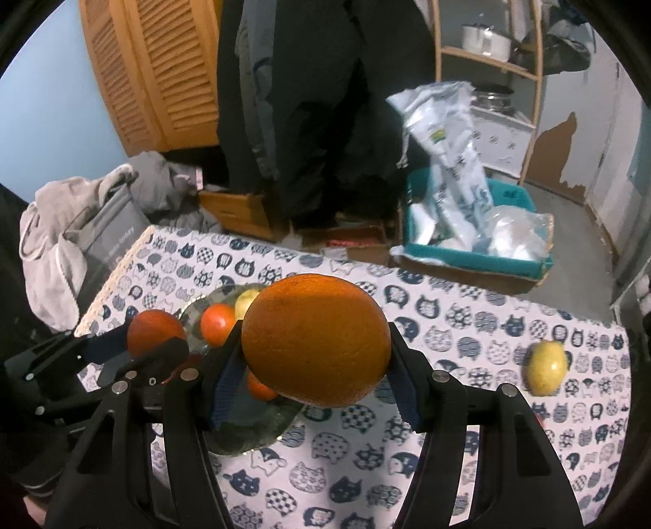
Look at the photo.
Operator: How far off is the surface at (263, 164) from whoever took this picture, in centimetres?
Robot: Close to 58.3 cm.
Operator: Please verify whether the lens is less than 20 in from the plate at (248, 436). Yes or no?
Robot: Yes.
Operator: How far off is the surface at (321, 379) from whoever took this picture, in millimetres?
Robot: Roughly 81 mm from the viewpoint.
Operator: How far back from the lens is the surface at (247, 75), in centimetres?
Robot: 40.8 cm, roughly.
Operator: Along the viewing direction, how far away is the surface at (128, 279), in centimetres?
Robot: Roughly 45.7 cm.
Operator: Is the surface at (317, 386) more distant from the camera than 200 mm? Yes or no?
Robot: No.
